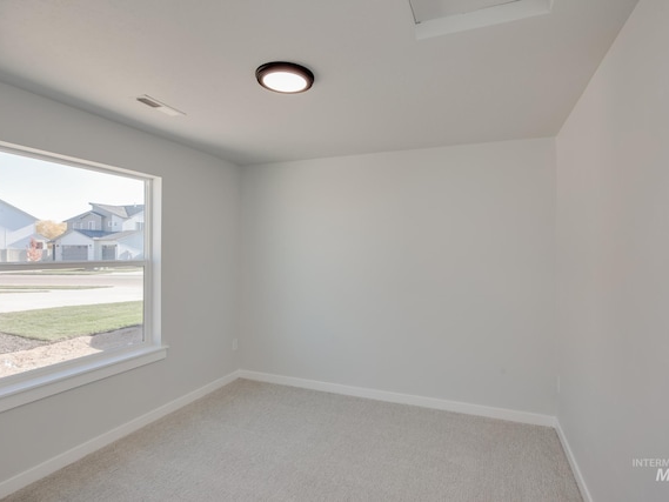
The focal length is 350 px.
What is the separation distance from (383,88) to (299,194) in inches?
76.5

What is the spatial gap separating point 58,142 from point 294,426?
2.77m

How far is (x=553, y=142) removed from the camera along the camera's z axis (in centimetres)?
292

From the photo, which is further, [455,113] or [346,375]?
[346,375]

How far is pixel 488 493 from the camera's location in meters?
2.11

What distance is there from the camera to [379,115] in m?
2.54

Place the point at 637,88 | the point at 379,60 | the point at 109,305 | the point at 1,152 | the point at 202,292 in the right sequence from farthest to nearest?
the point at 202,292
the point at 109,305
the point at 1,152
the point at 379,60
the point at 637,88

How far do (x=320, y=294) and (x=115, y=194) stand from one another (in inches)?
82.9

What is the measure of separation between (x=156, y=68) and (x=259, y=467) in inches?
102

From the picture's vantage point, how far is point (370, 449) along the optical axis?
260 centimetres

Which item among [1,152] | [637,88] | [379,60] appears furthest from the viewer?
[1,152]

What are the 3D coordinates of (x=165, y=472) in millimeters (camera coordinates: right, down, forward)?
(-1137, 1490, 2358)

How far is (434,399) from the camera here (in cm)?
330

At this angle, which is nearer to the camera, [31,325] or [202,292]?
[31,325]

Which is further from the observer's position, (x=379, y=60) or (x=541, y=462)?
(x=541, y=462)

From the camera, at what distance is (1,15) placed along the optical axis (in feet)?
4.92

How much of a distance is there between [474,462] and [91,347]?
118 inches

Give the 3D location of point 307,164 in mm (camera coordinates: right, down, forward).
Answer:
(-295, -967, 3845)

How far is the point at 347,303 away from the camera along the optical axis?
12.0 ft

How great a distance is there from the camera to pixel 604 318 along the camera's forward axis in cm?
172

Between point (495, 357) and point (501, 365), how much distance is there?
75mm

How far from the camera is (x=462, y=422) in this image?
118 inches

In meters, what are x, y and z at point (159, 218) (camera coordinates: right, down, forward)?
(-1.58, -0.30, 3.17)
